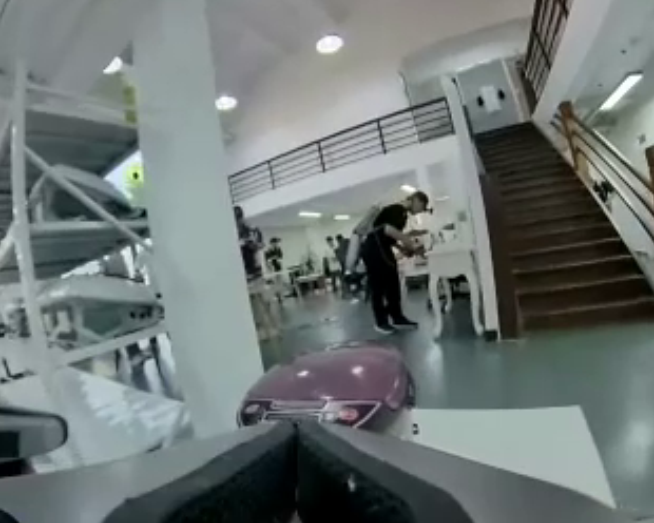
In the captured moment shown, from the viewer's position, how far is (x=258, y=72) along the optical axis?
7.153 m

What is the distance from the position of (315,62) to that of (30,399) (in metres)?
8.070

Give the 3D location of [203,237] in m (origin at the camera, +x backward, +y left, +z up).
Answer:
(-1.061, 0.430, 0.087)

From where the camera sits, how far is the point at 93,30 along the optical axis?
4.407ft

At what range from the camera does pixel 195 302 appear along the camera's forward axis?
1.008 m

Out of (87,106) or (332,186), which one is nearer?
(87,106)

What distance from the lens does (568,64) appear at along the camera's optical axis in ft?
9.282

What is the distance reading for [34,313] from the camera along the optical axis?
2.308ft

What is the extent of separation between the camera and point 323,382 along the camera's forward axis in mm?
460

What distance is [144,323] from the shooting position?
43.84 inches

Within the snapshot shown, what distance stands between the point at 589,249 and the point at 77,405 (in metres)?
4.169

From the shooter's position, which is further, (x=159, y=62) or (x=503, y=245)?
(x=503, y=245)

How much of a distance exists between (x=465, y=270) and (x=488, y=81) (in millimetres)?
5798

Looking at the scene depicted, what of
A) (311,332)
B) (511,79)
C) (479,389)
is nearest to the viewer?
(479,389)

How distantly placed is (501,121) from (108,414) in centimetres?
780.7

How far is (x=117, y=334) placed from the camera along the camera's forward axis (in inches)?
38.49

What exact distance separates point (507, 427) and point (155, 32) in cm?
167.7

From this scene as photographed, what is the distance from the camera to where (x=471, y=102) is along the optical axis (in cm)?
642.7

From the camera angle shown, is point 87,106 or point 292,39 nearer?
point 87,106

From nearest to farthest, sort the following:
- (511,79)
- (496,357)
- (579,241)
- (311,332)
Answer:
(496,357) → (579,241) → (311,332) → (511,79)

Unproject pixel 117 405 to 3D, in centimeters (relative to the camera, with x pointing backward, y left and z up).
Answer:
(-130.9, 103.9, -72.5)

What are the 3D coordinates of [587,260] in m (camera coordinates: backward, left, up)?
(-2.565, -2.442, 0.021)

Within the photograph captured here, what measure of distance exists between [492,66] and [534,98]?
144.6 centimetres
